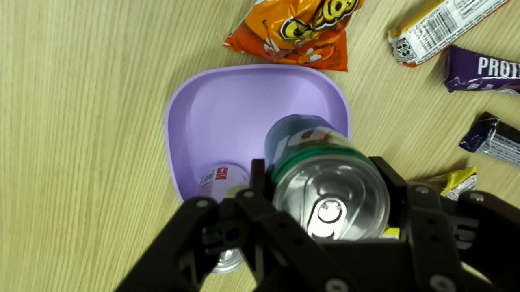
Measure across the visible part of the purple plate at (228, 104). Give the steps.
True size ≈ 17.4 cm
Edges: (166, 146), (334, 83)
Size in the image = √((334 − 166)² + (146 − 83)²) = 179 px
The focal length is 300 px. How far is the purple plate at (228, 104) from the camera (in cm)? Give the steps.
Depth = focal length × true size ÷ size in the image = 300 × 17.4 ÷ 179 = 29.2 cm
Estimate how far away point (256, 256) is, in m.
0.106
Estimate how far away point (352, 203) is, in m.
0.139
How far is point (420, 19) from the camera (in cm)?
25.9
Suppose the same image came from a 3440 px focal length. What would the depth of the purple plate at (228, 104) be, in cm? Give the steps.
Depth = focal length × true size ÷ size in the image = 3440 × 17.4 ÷ 179 = 334.4 cm
